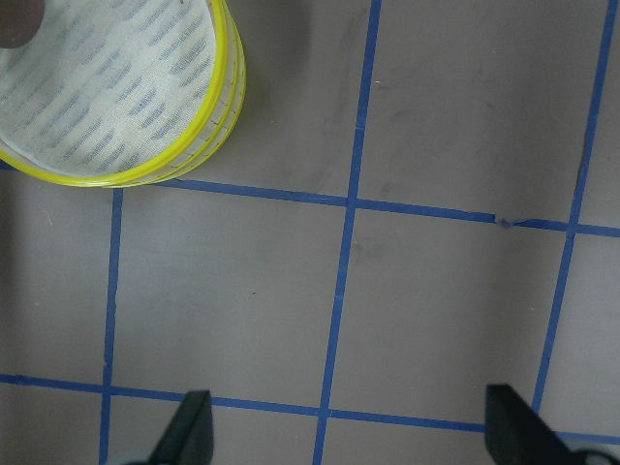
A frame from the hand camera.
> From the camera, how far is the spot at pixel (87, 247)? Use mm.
Around 474 mm.
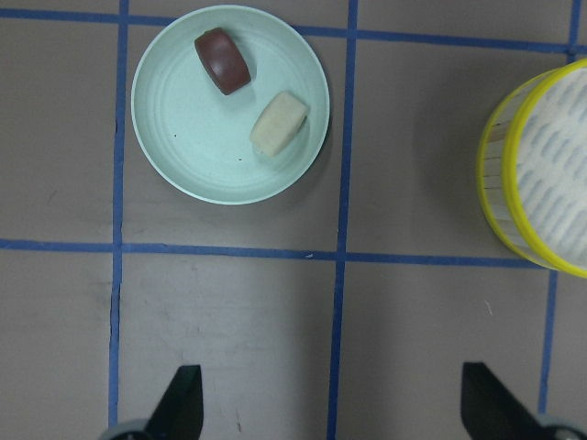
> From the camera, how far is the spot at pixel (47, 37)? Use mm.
Around 439 mm.
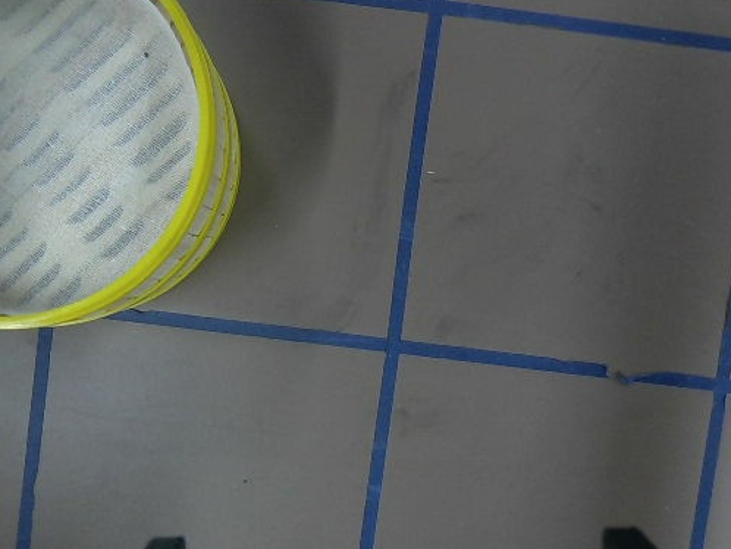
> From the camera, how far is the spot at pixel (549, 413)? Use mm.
Around 484 mm.
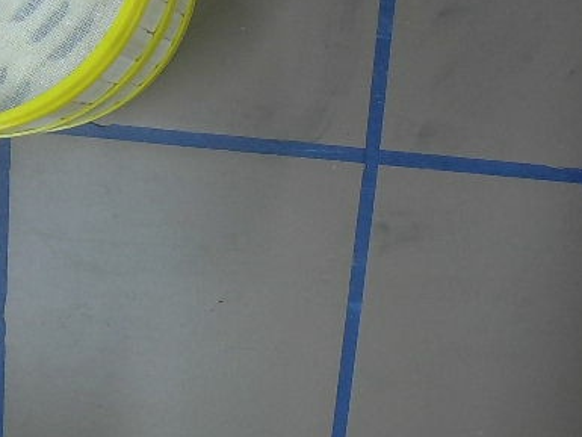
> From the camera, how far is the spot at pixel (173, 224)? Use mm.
Around 474 mm.
